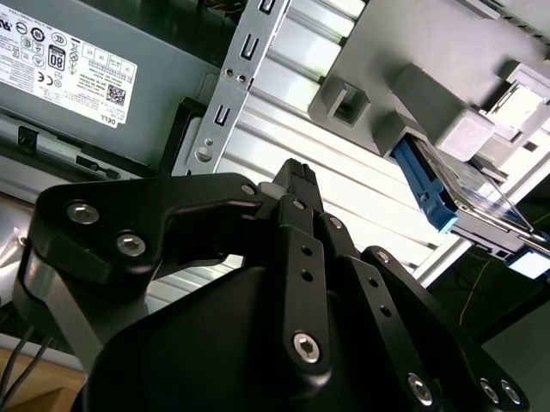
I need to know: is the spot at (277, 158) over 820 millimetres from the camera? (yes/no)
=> no
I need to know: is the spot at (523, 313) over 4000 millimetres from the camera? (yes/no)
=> no
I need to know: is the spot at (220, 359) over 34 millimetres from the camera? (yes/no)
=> yes
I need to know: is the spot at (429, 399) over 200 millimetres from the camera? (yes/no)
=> no
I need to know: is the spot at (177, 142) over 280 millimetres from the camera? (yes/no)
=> no
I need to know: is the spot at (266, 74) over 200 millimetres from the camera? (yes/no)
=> yes
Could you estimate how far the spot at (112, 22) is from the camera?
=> 174 millimetres
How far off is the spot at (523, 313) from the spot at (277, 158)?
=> 1847 millimetres
